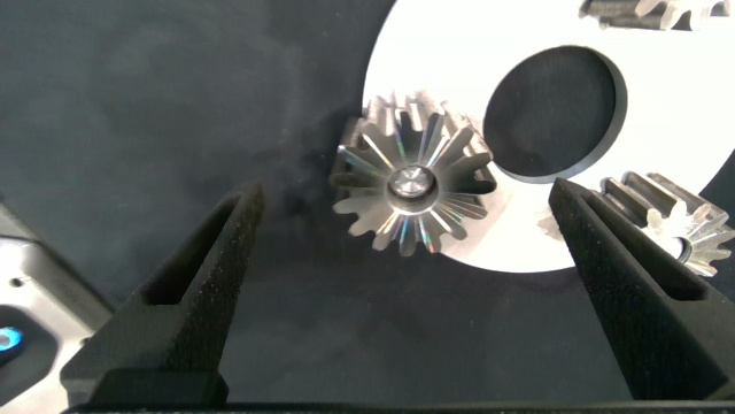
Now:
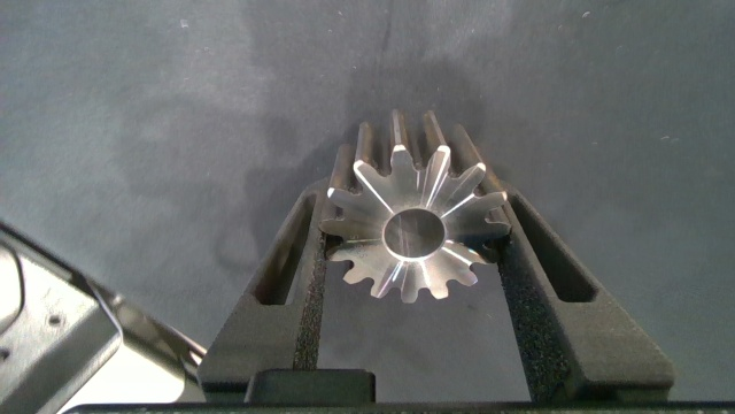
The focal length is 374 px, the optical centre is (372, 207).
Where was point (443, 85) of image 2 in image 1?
[518, 369]
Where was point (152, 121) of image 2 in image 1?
[318, 344]
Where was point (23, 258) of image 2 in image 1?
hidden
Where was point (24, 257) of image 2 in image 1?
hidden
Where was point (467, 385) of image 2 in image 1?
out of view
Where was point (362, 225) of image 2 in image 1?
moved
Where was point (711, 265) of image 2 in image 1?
out of view
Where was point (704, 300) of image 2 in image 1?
out of view
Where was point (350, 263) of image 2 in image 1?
on the gripper
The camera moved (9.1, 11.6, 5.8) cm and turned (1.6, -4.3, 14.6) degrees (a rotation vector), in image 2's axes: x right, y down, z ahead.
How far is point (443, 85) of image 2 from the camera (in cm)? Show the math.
Match in image 1: (518, 369)
Lens distortion: small
Corrected for the turn = (518, 369) rotated by (-1.6, 4.3, -14.6) degrees = (593, 340)
Parallax in y = 340 - 85 = 255 px
Pixels from centre = 340 - 207 = 133 px
Depth = (focal length * move down - pixels from centre * move ahead) / parallax = (374 * 11.6 - 133 * 5.8) / 255 = (4338.4 - 771.4) / 255 = 3567 / 255 = 14.0 cm
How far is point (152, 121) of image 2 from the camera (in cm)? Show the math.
Match in image 1: (318, 344)
Lens distortion: small
Corrected for the turn = (318, 344) rotated by (-1.6, 4.3, -14.6) degrees = (383, 361)
Parallax in y = 361 - 121 = 240 px
Pixels from centre = 361 - 207 = 154 px
Depth = (focal length * move down - pixels from centre * move ahead) / parallax = (374 * 11.6 - 154 * 5.8) / 240 = (4338.4 - 893.2) / 240 = 3445.2 / 240 = 14.4 cm
